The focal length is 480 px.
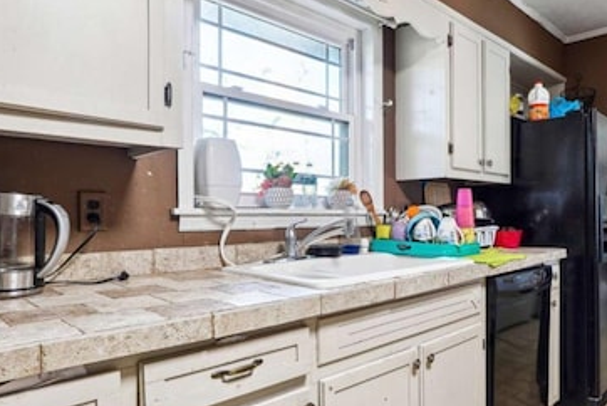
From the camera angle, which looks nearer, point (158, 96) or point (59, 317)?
point (59, 317)

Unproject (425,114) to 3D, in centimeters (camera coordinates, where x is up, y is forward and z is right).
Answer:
(43, 233, 61)

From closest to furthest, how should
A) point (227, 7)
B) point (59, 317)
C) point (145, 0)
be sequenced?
point (59, 317), point (145, 0), point (227, 7)

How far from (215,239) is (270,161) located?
465mm

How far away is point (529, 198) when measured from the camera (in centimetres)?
266

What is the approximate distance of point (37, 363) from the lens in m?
0.85

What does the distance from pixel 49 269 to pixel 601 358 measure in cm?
261

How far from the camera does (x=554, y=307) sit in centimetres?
237

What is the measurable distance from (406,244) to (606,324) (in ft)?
4.79

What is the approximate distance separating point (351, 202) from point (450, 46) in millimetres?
920

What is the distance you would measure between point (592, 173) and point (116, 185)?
2.24 meters

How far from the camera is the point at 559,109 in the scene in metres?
2.80

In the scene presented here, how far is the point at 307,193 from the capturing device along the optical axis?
2.22 metres

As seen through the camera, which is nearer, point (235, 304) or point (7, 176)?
point (235, 304)

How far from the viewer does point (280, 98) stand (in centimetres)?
216

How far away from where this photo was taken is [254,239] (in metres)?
1.91

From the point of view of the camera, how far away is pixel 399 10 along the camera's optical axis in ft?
6.73

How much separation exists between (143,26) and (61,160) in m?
0.46

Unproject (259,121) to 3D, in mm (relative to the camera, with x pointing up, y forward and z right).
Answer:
(338, 2095, -167)

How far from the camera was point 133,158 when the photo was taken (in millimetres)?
1637

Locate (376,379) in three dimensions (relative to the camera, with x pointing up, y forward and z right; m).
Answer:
(-0.53, 1.41, 0.22)

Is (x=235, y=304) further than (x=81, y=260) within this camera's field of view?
No

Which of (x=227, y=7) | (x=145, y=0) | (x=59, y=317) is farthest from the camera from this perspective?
(x=227, y=7)
